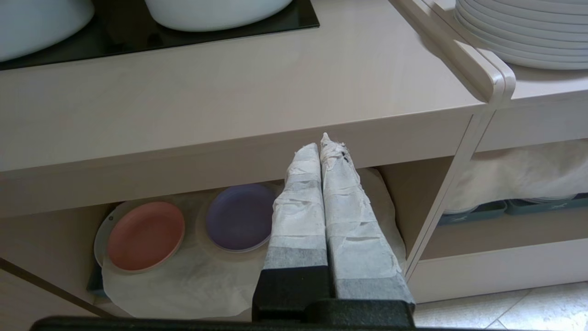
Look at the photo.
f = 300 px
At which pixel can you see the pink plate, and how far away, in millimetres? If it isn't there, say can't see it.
(146,235), 752 mm
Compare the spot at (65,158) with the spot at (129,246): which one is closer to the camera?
the spot at (65,158)
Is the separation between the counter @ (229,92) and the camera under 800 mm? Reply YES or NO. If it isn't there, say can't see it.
YES
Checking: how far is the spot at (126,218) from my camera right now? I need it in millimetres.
769 mm
